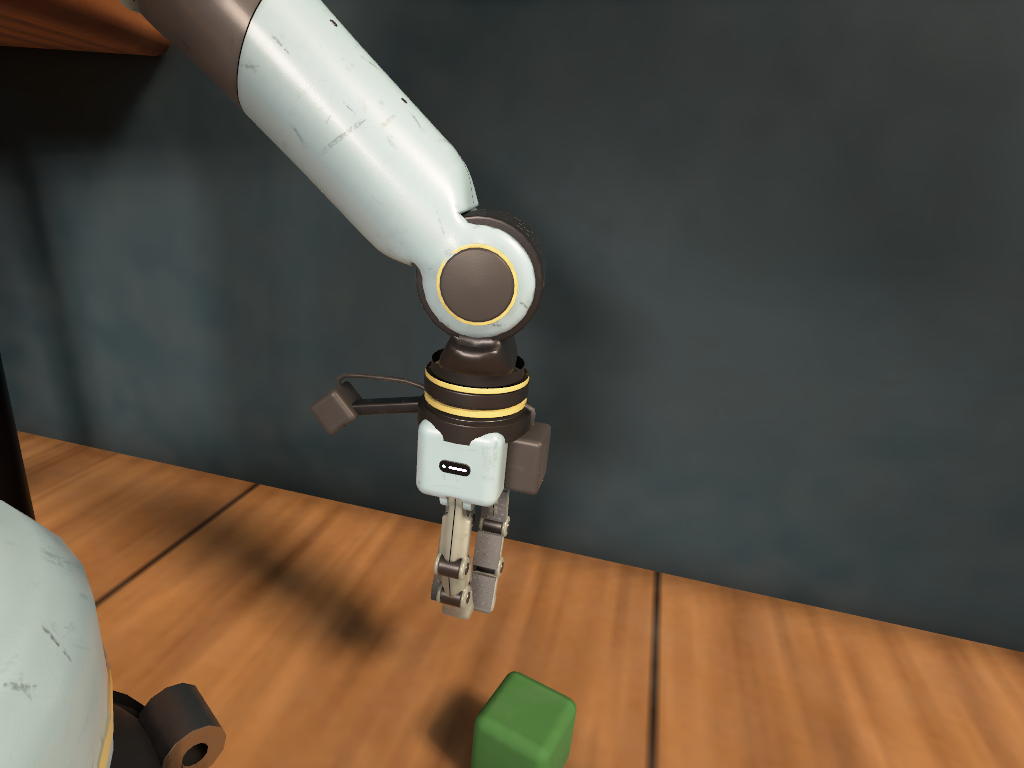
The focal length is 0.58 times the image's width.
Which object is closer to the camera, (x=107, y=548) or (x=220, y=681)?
(x=220, y=681)

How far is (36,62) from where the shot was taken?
0.63 m

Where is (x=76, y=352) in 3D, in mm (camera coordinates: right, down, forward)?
(-532, -38, 741)

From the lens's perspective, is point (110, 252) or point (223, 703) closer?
point (223, 703)

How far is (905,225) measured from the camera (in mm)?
489

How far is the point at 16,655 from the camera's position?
165 mm

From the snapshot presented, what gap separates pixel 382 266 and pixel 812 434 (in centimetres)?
44.2

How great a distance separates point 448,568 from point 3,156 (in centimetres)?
71.0

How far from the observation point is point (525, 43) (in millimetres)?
514

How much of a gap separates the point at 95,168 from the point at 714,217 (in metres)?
0.64

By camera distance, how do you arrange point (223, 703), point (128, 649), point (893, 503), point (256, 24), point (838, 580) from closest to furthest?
1. point (256, 24)
2. point (223, 703)
3. point (128, 649)
4. point (893, 503)
5. point (838, 580)

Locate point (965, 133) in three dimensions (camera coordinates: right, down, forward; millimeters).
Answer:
(345, -190, 461)

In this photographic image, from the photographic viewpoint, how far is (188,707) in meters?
0.28

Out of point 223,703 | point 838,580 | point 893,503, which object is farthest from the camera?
point 838,580

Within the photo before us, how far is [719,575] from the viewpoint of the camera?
62.7 centimetres

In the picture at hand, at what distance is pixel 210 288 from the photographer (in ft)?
2.18

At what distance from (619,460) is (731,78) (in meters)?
0.35

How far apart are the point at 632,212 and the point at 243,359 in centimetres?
45.3

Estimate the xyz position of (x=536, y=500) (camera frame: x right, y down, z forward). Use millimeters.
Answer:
(26, 125, 651)

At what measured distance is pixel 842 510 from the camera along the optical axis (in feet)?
1.89

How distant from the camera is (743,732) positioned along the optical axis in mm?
465

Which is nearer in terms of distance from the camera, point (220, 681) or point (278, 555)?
point (220, 681)

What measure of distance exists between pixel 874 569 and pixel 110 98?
897 mm
